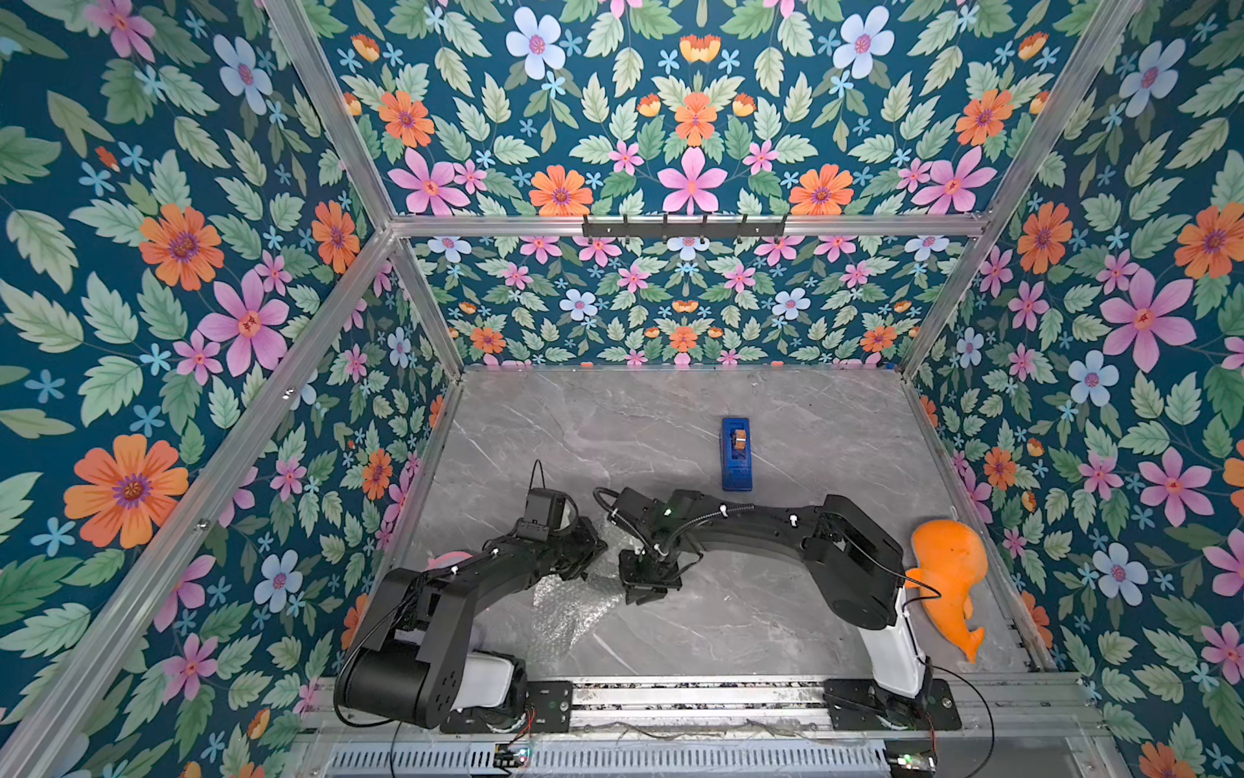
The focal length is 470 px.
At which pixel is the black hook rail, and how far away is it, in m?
(665, 229), 0.936 m
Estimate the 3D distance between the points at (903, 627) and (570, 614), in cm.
53.4
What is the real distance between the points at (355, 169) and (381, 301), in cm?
23.8
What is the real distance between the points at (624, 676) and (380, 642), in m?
0.46
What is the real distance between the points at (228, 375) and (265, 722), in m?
0.50
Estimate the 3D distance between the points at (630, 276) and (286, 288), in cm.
61.7
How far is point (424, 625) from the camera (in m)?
0.48
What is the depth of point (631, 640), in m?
0.82
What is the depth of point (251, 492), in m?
0.67
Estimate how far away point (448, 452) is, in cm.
107.4
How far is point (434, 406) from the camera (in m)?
1.18
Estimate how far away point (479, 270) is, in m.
1.04
